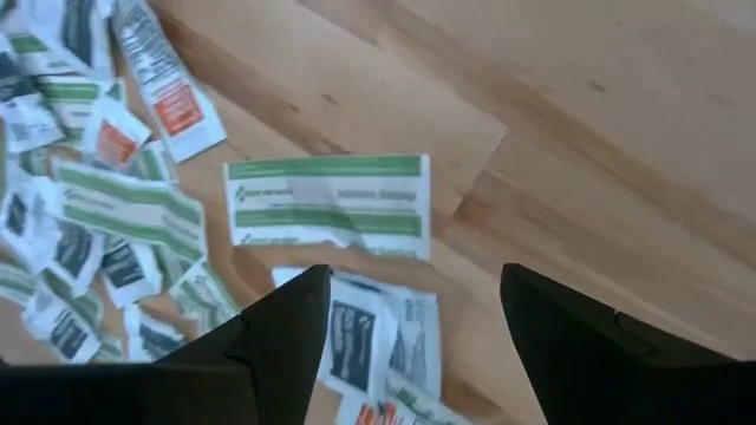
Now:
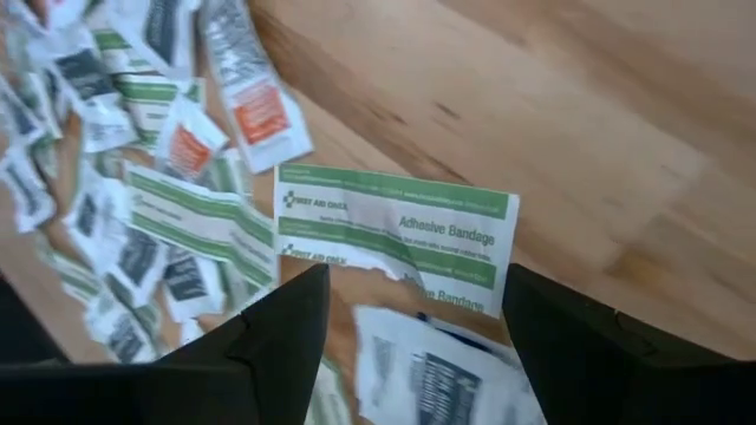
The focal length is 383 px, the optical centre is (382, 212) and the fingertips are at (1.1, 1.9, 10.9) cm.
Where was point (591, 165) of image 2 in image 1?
[436, 138]
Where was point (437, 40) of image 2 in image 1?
[316, 45]
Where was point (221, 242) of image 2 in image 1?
[153, 226]
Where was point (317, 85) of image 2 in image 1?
[225, 81]
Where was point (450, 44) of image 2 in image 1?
[325, 47]
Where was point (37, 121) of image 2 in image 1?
out of view
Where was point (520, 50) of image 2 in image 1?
[375, 48]
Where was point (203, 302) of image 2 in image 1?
[142, 285]
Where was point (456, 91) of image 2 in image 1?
[336, 83]
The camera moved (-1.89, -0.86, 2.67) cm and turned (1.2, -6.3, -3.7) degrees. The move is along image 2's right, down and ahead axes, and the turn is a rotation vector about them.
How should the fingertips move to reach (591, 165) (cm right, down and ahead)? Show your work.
Match in image 1: (436, 138)
Lens distortion: small
Without the rotation = (436, 138) rotated by (-1.2, 6.3, 3.7) degrees = (484, 150)
Shift in x = 484 − 591 = -107 px
Pixels from centre = 484 − 382 = 102 px
Depth = (focal length × move right − pixels from centre × move ahead) / shift = (383 × (-1.89) − 102 × 2.67) / (-107) = (-723.87 − 272.34) / (-107) = -996.21 / (-107) = 9.3 cm
Right of the camera = (x − centre x) × depth / focal length = (591 − 382) × 9.3 / 383 = 5.1 cm
Down from the camera = (y − centre y) × depth / focal length = (165 − 212) × 9.3 / 383 = -1.1 cm
From the fingertips = (right, down, depth) − fingertips = (5.1, -1.1, 9.3) − (1.1, 1.9, 10.9) = (4.0, -3.0, -1.6) cm
Would the fingertips close on that exact spot? no
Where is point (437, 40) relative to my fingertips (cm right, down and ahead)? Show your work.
Match in image 1: (316, 45)
Lens distortion: small
Without the rotation = (316, 45) rotated by (-1.2, 6.3, 3.7) degrees = (369, 54)
Shift in x = 369 − 437 = -68 px
Pixels from centre = 369 − 382 = -13 px
Depth = (focal length × move right − pixels from centre × move ahead) / shift = (383 × (-1.89) − (-13) × 2.67) / (-68) = (-723.87 − (-34.71)) / (-68) = -689.16 / (-68) = 10.1 cm
Right of the camera = (x − centre x) × depth / focal length = (437 − 382) × 10.1 / 383 = 1.5 cm
Down from the camera = (y − centre y) × depth / focal length = (40 − 212) × 10.1 / 383 = -4.5 cm
From the fingertips = (right, down, depth) − fingertips = (1.5, -4.5, 10.1) − (1.1, 1.9, 10.9) = (0.4, -6.4, -0.8) cm
Would the fingertips close on that exact spot? no
